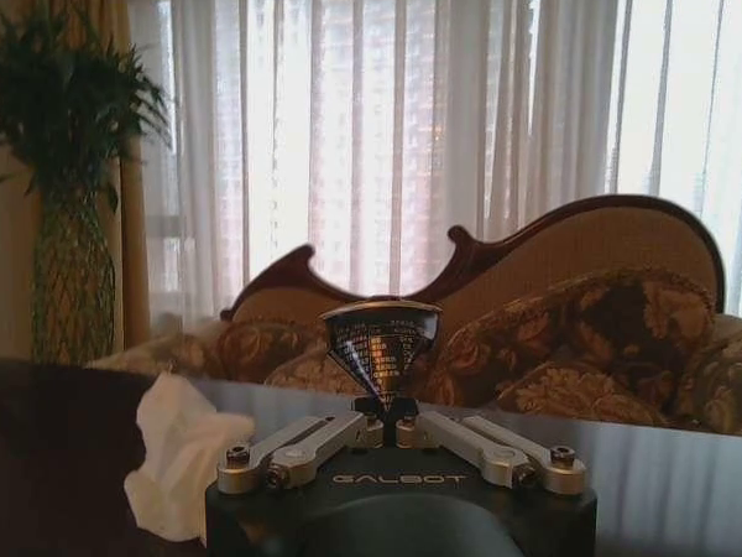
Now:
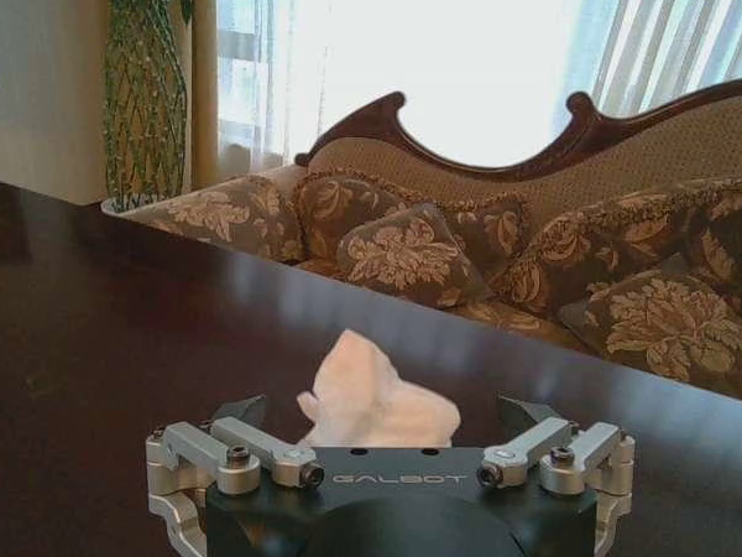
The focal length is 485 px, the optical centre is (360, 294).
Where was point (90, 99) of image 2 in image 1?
[22, 288]
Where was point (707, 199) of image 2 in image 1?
[574, 295]
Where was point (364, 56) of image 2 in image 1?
[278, 222]
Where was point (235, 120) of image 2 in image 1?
[166, 291]
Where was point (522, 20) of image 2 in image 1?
[405, 179]
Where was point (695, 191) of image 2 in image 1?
[563, 289]
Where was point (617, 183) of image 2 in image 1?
[503, 294]
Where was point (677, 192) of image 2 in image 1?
[550, 293]
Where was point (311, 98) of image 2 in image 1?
[235, 263]
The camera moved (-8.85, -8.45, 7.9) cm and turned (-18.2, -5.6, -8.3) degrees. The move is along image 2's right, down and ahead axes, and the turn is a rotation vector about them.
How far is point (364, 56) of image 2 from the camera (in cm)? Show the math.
Same point in image 1: (278, 222)
Lens distortion: small
Corrected for the turn = (278, 222) rotated by (18.2, 5.6, 8.3) degrees = (344, 44)
Shift in x = 344 − 364 = -20 px
Pixels from centre = 344 − 360 = -16 px
Depth = (focal length × move right − pixels from centre × move ahead) ÷ shift = (485 × (-8.85) − (-16) × 7.9) ÷ (-20) = (-4292.25 − (-126.4)) ÷ (-20) = -4165.85 ÷ (-20) = 208.3 cm
